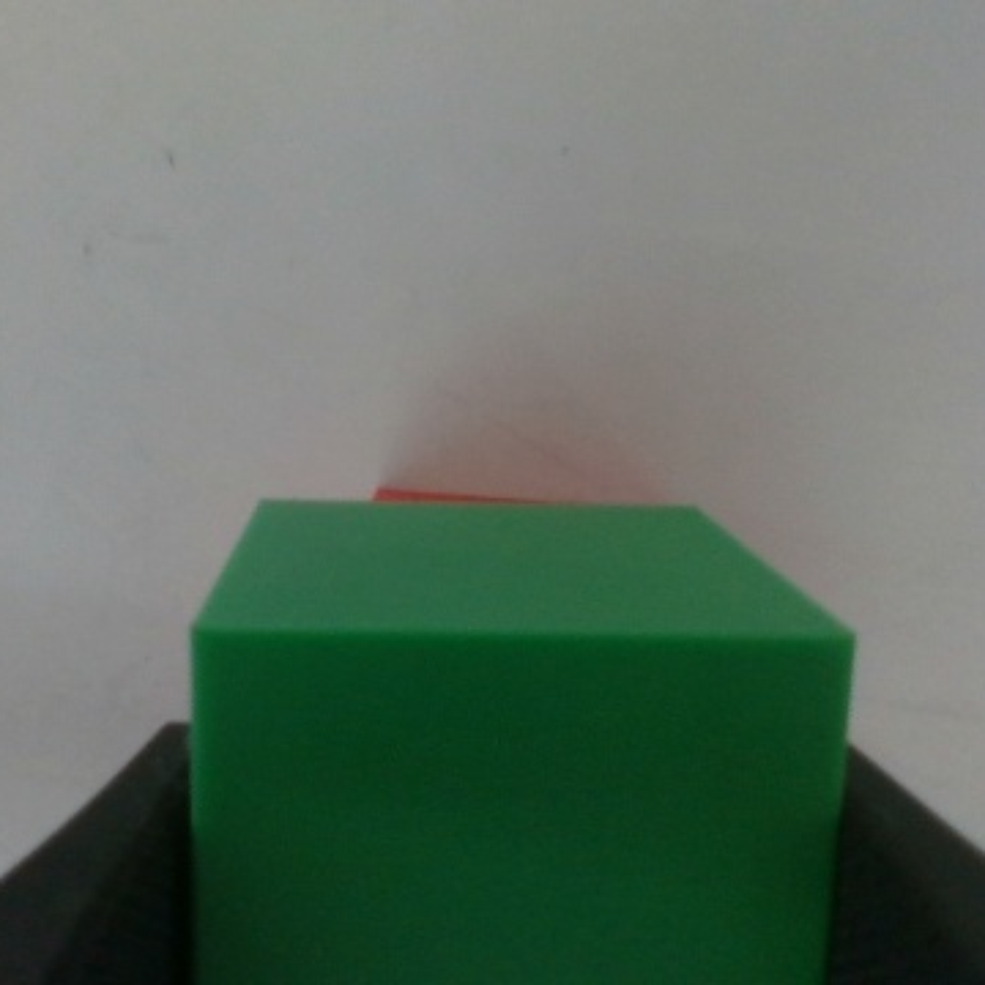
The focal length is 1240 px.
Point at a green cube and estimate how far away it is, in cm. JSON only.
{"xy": [523, 688], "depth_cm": 10.8}
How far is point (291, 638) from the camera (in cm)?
10.7
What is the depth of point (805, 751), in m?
0.11
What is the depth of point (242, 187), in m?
0.20
